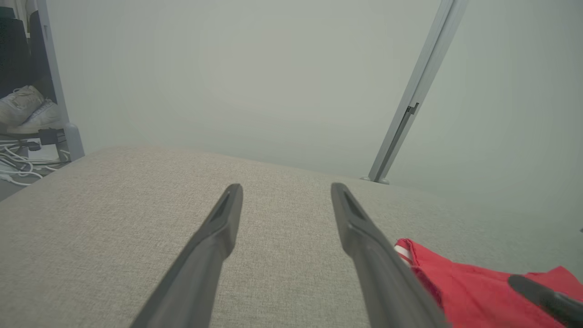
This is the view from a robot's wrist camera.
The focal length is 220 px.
Find the depth of the metal post at <419, 90>. Answer in inches. Return JSON.
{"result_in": 25.4}
what is distance of the surface at <69, 210> to the camera
Answer in inches. Return JSON.
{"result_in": 9.1}
Quick sanity check: the surface at <123, 237> more than 4 inches out from the camera? Return JSON.
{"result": true}
The surface at <87, 177> — depth? Answer in inches. Return JSON.
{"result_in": 11.4}
what is distance of the surface at <93, 257> to the camera
Answer in inches. Return JSON.
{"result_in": 7.4}
